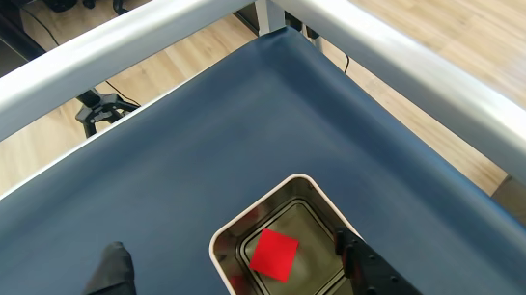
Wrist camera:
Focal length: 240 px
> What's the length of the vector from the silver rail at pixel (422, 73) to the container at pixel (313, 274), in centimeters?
About 17.8 cm.
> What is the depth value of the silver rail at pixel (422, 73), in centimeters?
That's 17.5 cm.
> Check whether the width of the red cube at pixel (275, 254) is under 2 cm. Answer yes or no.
no
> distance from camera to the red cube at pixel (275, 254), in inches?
The camera is 7.5 in from the red cube at pixel (275, 254).
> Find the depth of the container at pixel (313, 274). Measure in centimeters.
Roughly 19.4 cm from the viewpoint.
